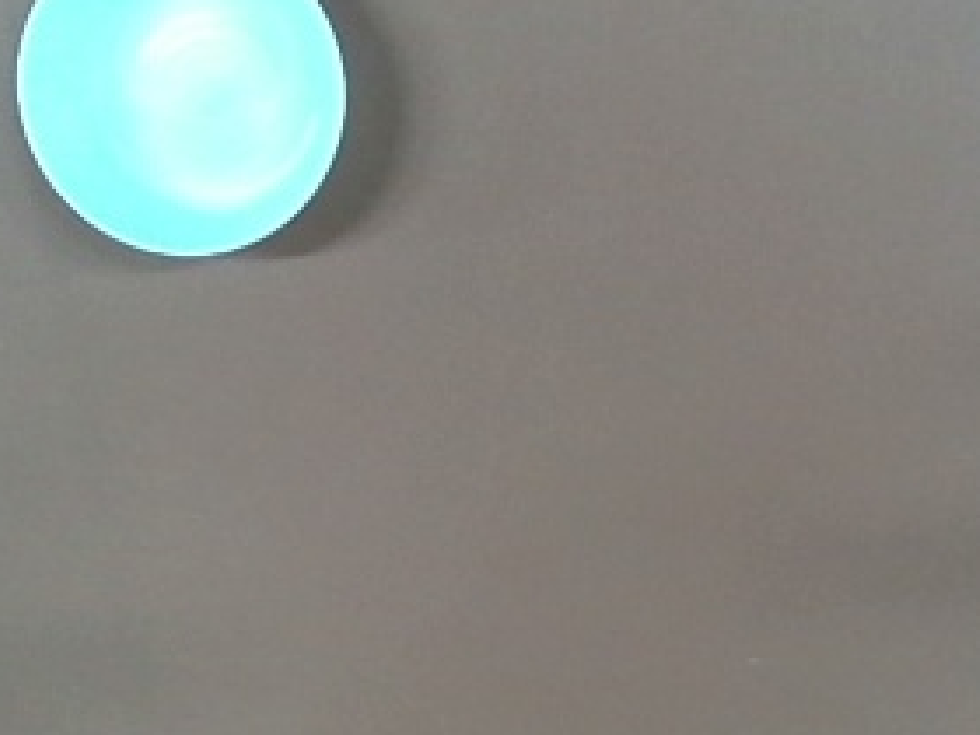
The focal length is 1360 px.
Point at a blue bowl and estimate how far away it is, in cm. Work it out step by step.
Location: (183, 82)
Endpoints: (19, 87), (344, 87)
Apparent size = 344 - 19 = 325 px
Real size ~ 12.0 cm
Depth = focal length * real size / apparent size = 1360 * 12.0 / 325 = 50.2 cm
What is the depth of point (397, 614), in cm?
58.1
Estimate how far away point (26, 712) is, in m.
0.593
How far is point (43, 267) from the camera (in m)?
0.549
